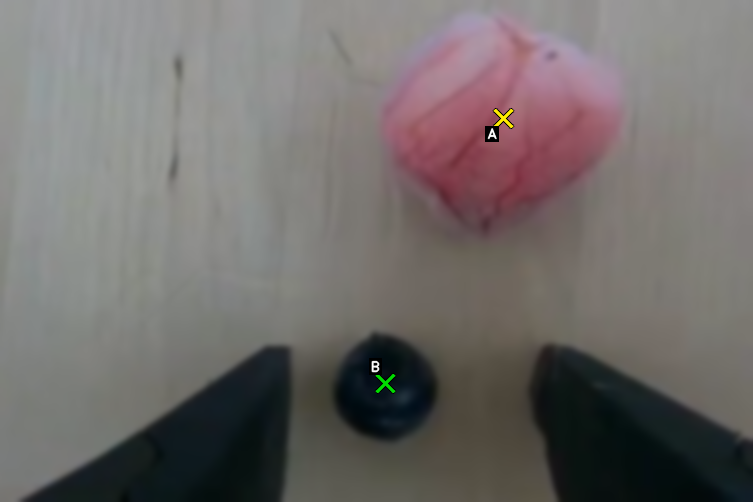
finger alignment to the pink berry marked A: 0.8 centimetres to the right, 4.2 centimetres up
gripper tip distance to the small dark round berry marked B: 0.8 centimetres
